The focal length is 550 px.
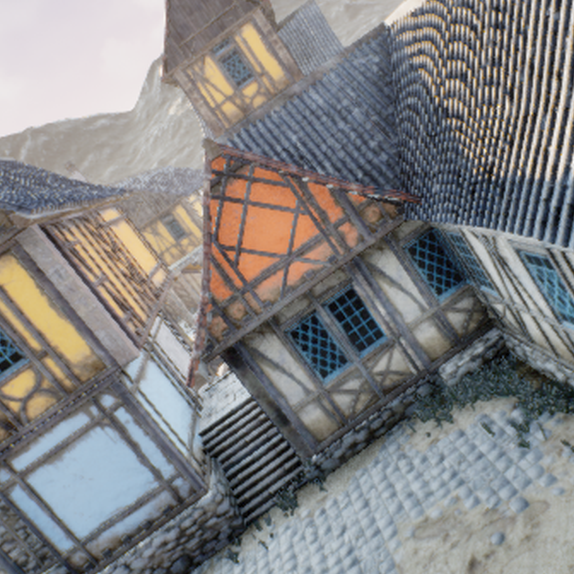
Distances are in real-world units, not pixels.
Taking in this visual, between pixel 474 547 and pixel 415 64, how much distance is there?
25.2 ft

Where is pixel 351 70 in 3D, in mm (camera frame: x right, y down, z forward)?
(1352, -4551, 11134)

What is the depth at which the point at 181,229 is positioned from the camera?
32.4m

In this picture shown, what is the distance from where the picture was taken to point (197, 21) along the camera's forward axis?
20005 mm

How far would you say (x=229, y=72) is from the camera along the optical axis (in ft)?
67.0

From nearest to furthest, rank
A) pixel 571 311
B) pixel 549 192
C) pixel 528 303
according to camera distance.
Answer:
1. pixel 549 192
2. pixel 571 311
3. pixel 528 303

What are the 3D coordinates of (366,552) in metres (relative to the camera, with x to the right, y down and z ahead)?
(1.21, 3.98, 8.55)

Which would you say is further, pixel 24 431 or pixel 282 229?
pixel 24 431

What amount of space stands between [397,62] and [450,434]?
707cm

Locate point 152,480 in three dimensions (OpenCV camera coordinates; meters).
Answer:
(-2.56, 3.67, 10.82)

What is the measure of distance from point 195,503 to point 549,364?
6990 mm

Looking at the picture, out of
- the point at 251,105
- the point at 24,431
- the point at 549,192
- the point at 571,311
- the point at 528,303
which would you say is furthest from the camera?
the point at 251,105

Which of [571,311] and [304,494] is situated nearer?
[571,311]

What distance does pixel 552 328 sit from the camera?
314 inches

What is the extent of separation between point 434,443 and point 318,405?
226 centimetres

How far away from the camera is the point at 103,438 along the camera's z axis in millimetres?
10521

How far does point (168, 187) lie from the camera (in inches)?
1283

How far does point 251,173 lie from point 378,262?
116 inches

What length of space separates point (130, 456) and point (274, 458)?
9.42ft

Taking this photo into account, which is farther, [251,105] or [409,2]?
[251,105]

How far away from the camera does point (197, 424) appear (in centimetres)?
1290

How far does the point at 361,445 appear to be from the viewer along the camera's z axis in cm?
1077

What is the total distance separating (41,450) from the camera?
10431mm
